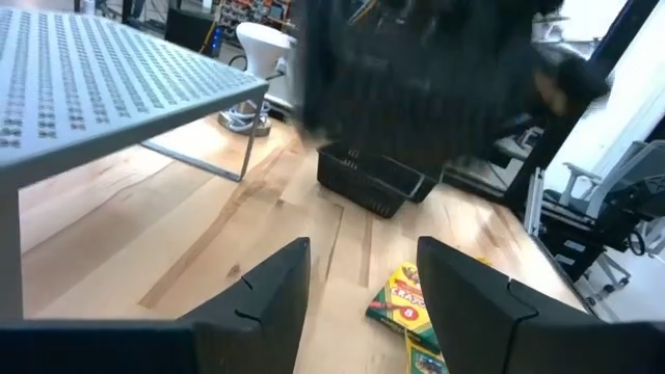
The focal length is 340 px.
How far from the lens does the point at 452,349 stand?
83 mm

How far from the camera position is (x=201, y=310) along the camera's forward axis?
6.1 centimetres

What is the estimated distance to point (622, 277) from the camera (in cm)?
288.9

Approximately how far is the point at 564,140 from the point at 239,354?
827 mm

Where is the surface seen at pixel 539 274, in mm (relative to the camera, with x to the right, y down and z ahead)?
(314, 129, 513)

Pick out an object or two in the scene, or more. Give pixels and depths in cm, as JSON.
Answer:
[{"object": "crayon box", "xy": [404, 301], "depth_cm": 32.5}]

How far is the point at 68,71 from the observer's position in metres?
0.229

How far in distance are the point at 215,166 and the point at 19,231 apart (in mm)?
335

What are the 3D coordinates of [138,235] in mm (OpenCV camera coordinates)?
(-182, 41, 309)

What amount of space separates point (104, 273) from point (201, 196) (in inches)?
5.84

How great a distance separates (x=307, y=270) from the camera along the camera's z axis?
0.095 metres

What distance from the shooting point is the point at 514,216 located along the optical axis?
714mm

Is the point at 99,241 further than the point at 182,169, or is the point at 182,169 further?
the point at 182,169

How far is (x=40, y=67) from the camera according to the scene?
0.716ft

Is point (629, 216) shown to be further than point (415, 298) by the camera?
Yes

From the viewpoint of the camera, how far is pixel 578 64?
0.729 feet

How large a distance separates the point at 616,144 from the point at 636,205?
2.954 metres

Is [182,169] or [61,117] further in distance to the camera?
[182,169]
